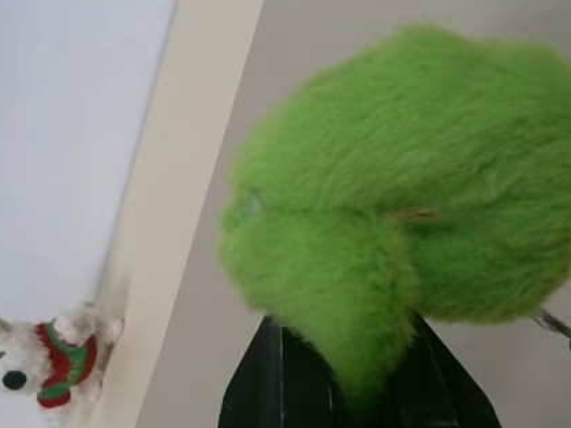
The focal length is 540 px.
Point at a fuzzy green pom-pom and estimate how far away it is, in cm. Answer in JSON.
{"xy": [417, 201], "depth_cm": 7.0}
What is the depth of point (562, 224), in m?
0.071
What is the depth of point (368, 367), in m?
0.065
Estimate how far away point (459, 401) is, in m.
0.063
